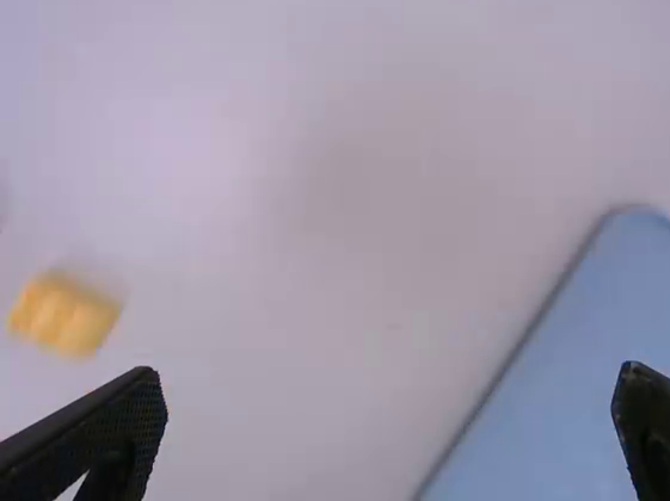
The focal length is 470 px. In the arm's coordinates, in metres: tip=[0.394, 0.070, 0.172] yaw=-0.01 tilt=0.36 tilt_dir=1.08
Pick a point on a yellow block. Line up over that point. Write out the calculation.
Yellow block: pixel (65, 313)
Going straight down, the gripper lands at: (331, 231)
Gap right in the picture ≈ -0.156 m
Gap up in the picture ≈ -0.039 m
Picture right, in the arm's axes = (cos(yaw), sin(yaw)) = (cos(-0.01), sin(-0.01)) = (1.000, -0.010)
Picture up, in the arm's axes = (-sin(yaw), cos(yaw)) = (0.010, 1.000)
Move = gap right · picture right + gap up · picture up = -0.156 · (1.000, -0.010) + (-0.039) · (0.010, 1.000) = (-0.156, -0.037) m
New position = tip + move = (0.394, 0.070) + (-0.156, -0.037) = (0.238, 0.033) m
Distance to move = √((-0.156)² + (-0.037)²) = 0.160 m
Lined up before the move (within 0.02 m)? 0.160 ≥ 0.02, so no
